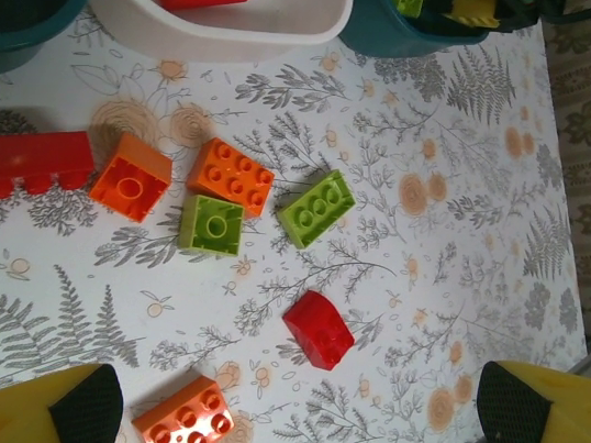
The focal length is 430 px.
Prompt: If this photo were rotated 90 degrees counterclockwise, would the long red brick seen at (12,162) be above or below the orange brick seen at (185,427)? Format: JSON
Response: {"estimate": "below"}

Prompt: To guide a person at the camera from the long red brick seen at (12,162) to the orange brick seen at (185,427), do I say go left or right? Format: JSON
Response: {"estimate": "right"}

